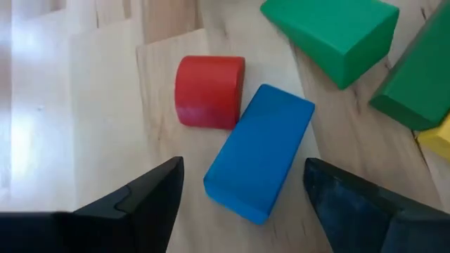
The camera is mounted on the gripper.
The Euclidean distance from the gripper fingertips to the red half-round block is 0.040m.
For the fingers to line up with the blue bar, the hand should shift 0.005m to the right.
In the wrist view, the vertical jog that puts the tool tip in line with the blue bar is 0.008m up.
